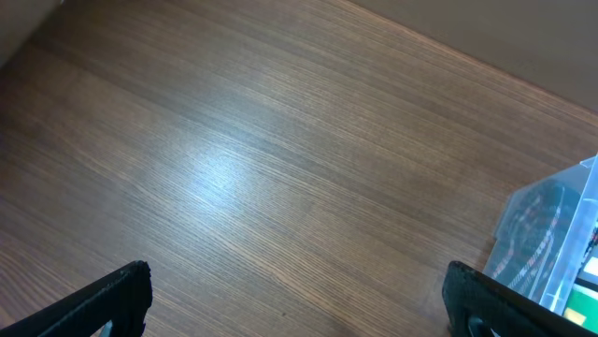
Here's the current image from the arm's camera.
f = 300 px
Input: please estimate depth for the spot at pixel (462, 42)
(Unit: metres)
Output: 0.408 metres
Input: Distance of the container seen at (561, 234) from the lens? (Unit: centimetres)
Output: 23.8 centimetres
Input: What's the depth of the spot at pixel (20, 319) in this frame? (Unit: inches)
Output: 13.4 inches
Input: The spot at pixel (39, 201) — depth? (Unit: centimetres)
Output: 37.4 centimetres
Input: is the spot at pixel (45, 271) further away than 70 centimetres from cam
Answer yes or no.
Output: no
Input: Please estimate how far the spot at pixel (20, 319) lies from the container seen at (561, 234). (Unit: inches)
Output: 21.5 inches
